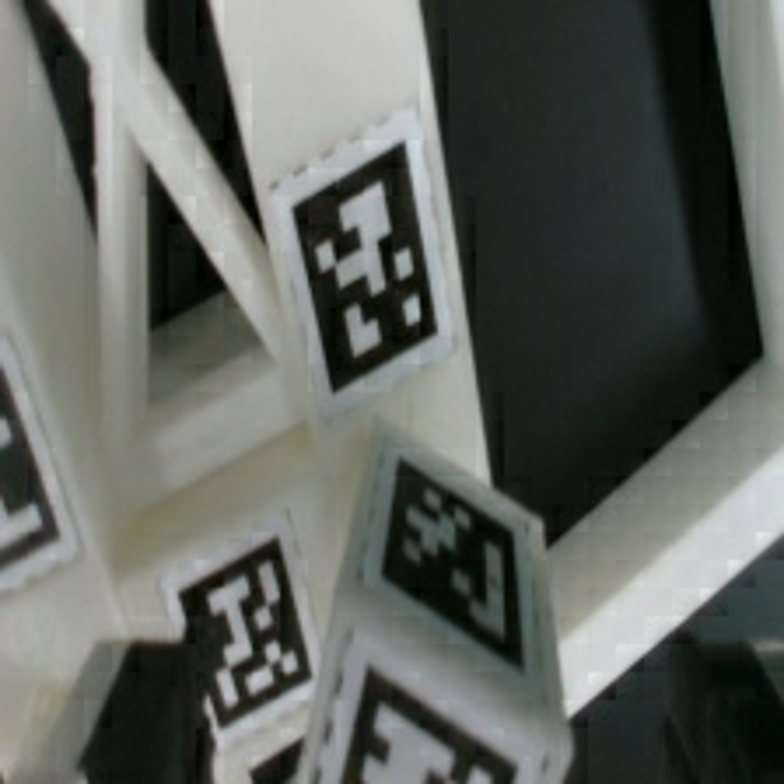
### Determine the physical width of the square tag at (362,250).
1) 0.6 cm 2) 0.3 cm 3) 2.5 cm 4) 1.2 cm
3

### Depth estimate for the square tag at (362,250), please.
1) 9.6 cm 2) 14.4 cm
1

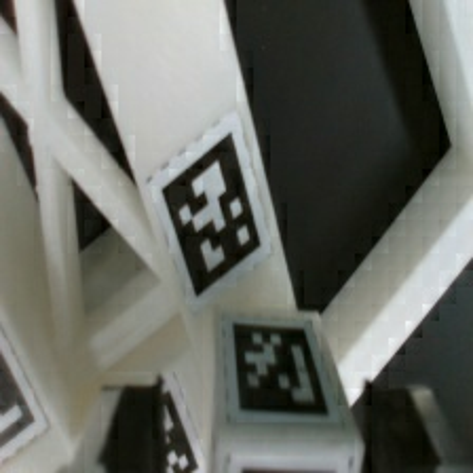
### Depth estimate for the square tag at (205,199), please.
1) 38.0 cm 2) 18.3 cm 3) 8.8 cm
3

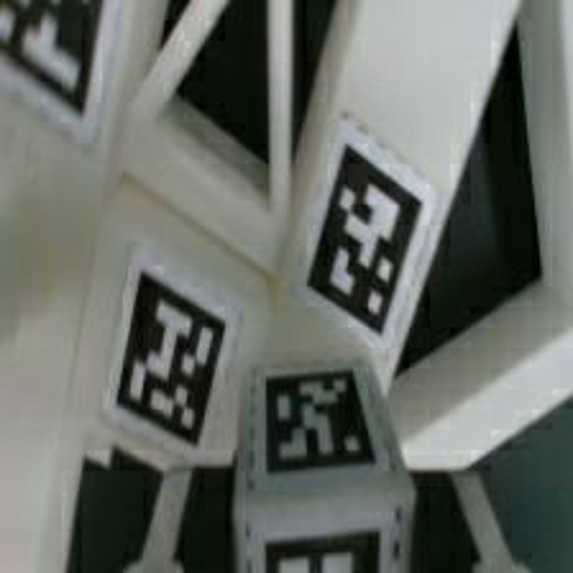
### Depth estimate for the square tag at (175,346), please.
1) 5.3 cm 2) 9.4 cm
2

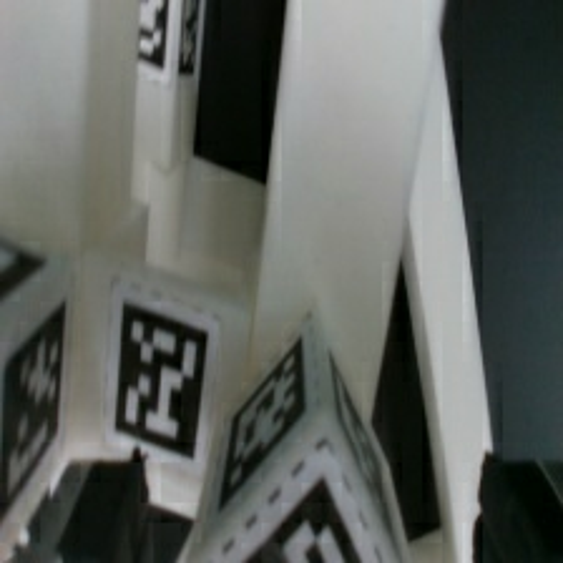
### Depth estimate for the square tag at (162,353), please.
1) 6.6 cm 2) 14.1 cm 3) 4.5 cm 4) 9.6 cm
4

